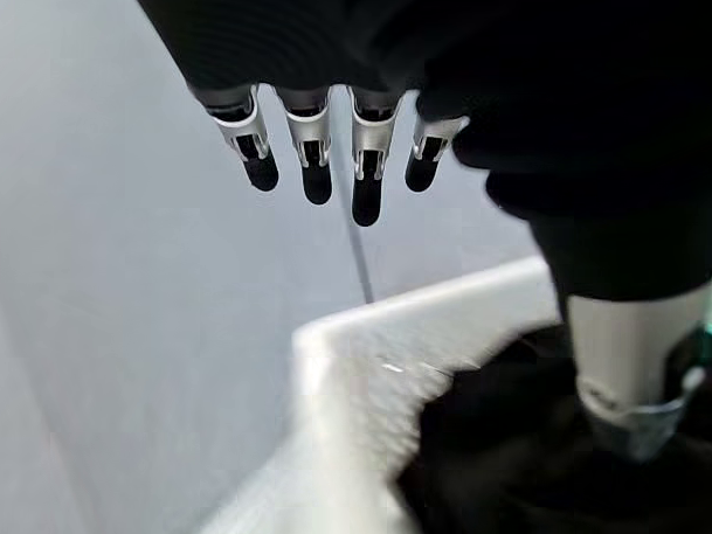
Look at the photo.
Comparing the spot at pixel (580, 513) and the spot at pixel (356, 284), the more distant object is the spot at pixel (356, 284).
The range from the camera to the spot at pixel (554, 231) is 6.8 centimeters.
From where the picture was taken, the spot at pixel (76, 95) is about 52.9 centimeters away.
